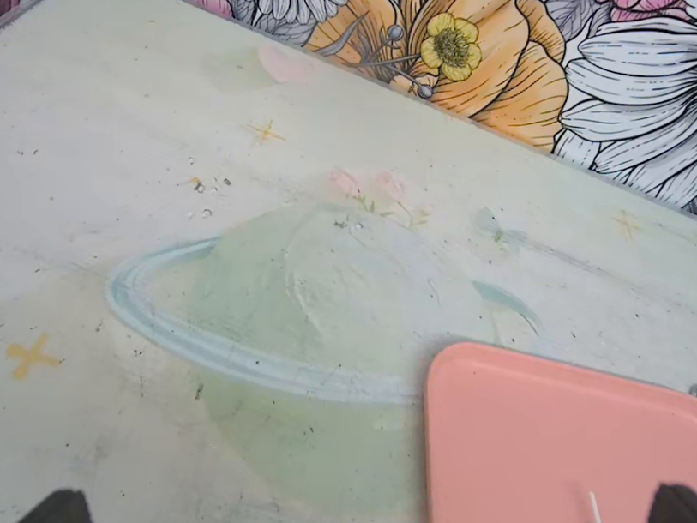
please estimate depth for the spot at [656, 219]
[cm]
53.5 centimetres.

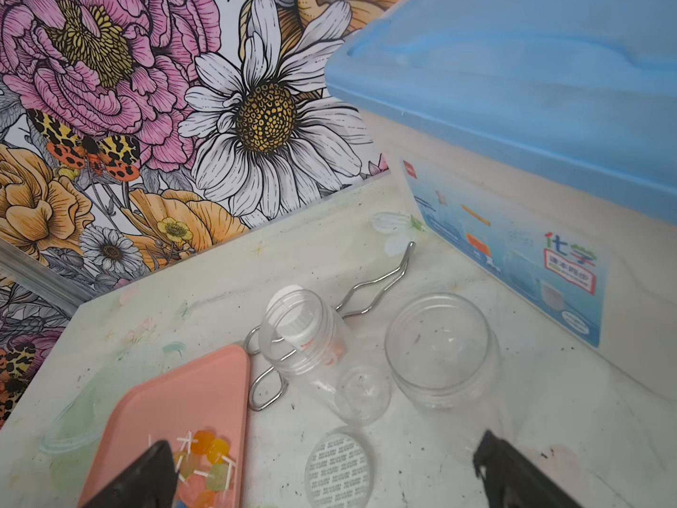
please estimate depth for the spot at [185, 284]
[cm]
55.1 centimetres.

